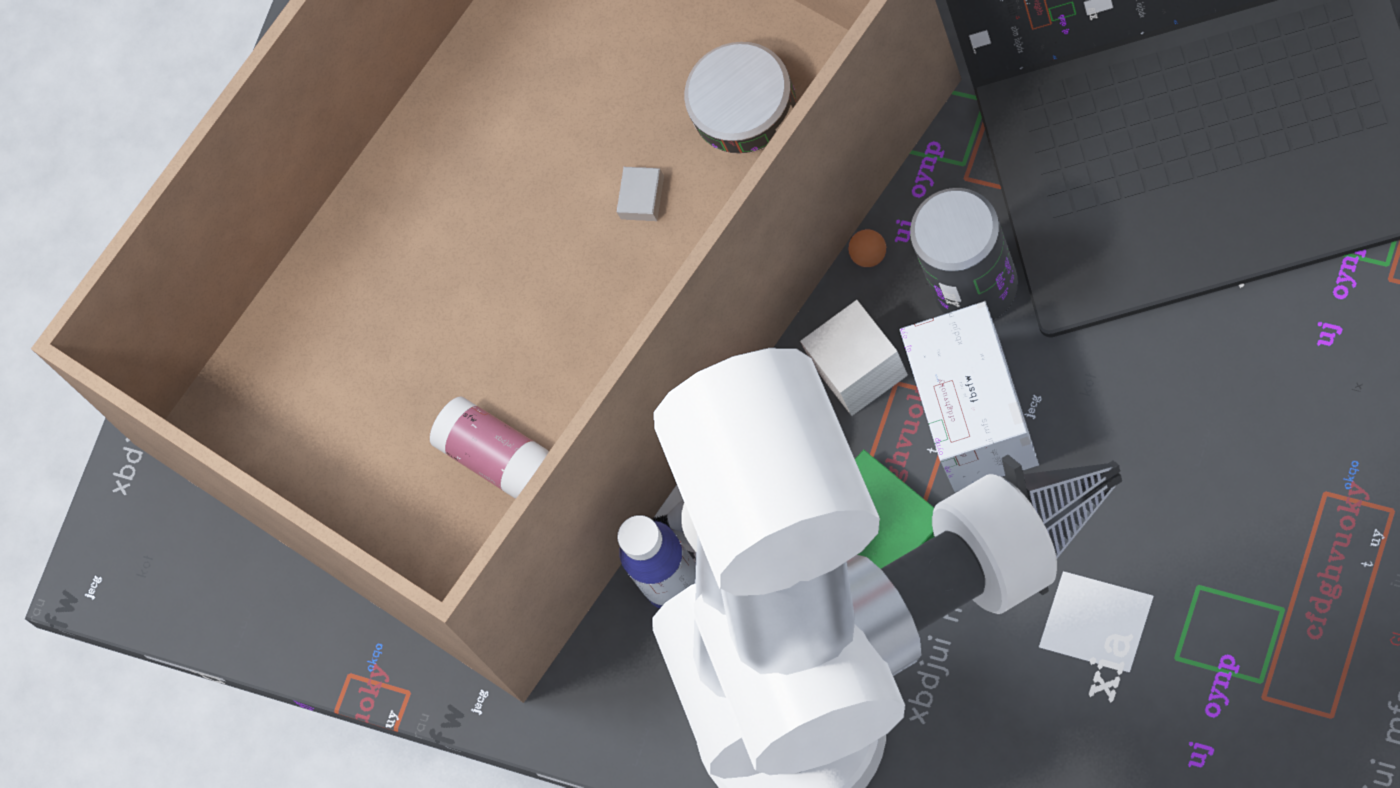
Operator: Give me the range from the camera to the box at 968,395.
Robot: 8.7 feet
Operator: Give me the range from the camera to the laptop at 1184,142.
Robot: 9.0 feet
Operator: Give me the range from the camera to the block at 640,193.
Robot: 9.3 feet
Operator: Give me the range from the camera to the spot at 220,402.
Robot: 9.4 feet
